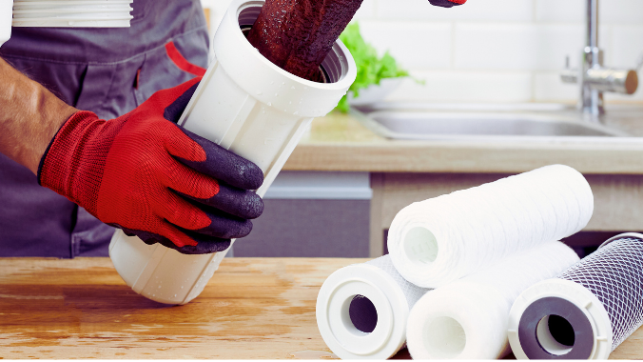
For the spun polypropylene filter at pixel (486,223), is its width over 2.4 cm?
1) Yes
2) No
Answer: 1
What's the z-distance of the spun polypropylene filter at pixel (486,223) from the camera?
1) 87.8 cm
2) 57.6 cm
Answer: 1
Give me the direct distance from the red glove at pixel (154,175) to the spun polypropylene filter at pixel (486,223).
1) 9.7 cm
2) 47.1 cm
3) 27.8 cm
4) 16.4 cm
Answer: 3
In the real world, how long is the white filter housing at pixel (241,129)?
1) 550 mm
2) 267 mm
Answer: 2
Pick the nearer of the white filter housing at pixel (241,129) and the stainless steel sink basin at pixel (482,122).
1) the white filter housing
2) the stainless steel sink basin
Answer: 1
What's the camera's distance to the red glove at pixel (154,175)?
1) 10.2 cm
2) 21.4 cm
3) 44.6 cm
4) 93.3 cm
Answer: 4
